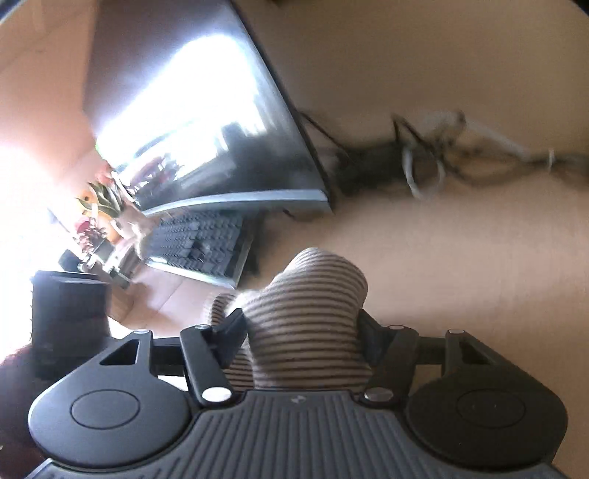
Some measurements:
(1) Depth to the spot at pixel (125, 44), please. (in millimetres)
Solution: 244 mm
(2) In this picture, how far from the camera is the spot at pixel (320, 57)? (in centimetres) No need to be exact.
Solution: 33 cm
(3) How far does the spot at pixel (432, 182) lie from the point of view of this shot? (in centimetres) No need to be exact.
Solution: 32 cm
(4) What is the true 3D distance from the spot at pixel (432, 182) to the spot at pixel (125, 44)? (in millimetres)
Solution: 475 mm
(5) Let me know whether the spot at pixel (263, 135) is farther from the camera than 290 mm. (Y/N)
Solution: N
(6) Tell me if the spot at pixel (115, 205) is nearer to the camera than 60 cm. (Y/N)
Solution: N
